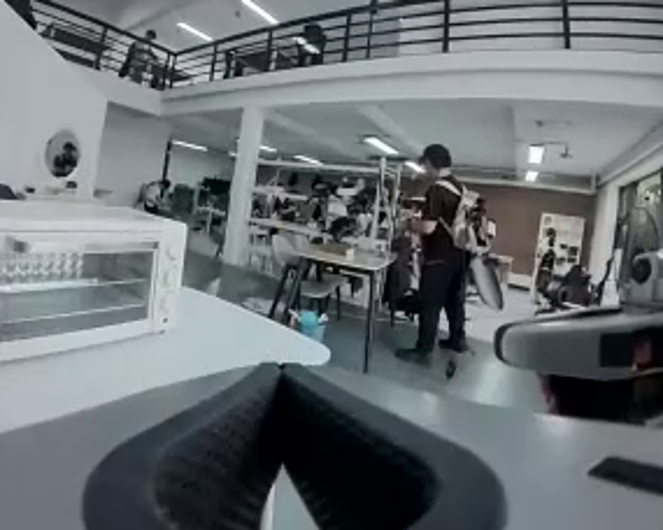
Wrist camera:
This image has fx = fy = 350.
**Question:** Please compare the oven at x=75, y=275 and the spot at pixel x=422, y=40 and say which is nearer to the camera.
[1] the spot at pixel x=422, y=40
[2] the oven at x=75, y=275
**Answer:** [2]

**Question:** Camera-to-spot at pixel x=189, y=73 range?
[1] 47.59 m
[2] 23.46 m
[3] 11.57 m
[4] 5.70 m
**Answer:** [4]

**Question:** depth check: the spot at pixel x=66, y=394 beyond the spot at pixel x=77, y=163?
[1] Yes
[2] No
**Answer:** [2]

**Question:** Determine whether the spot at pixel x=524, y=94 or the spot at pixel x=538, y=138 is closer to the camera.
[1] the spot at pixel x=524, y=94
[2] the spot at pixel x=538, y=138
**Answer:** [1]

**Question:** depth from camera for the spot at pixel x=366, y=208
[1] 4.01 m
[2] 7.75 m
[3] 29.00 m
[4] 14.99 m
**Answer:** [1]

**Question:** Please determine how far apart the spot at pixel x=538, y=138 and the oven at x=75, y=275 are.
[1] 2.55 m
[2] 11.90 m
[3] 5.50 m
**Answer:** [3]

